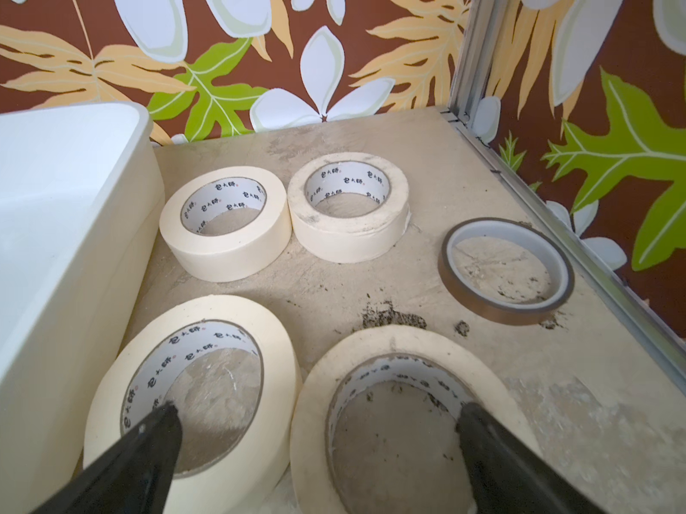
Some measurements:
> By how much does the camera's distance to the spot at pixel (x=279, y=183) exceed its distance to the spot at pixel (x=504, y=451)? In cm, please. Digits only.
20.0
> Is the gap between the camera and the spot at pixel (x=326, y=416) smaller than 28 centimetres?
Yes
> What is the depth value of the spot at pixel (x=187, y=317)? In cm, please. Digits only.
18.3
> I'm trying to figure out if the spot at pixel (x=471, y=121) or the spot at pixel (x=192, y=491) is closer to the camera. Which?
spot at pixel (x=192, y=491)
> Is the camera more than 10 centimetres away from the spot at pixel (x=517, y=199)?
Yes
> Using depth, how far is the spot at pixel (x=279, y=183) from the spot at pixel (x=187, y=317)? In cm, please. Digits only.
14.7
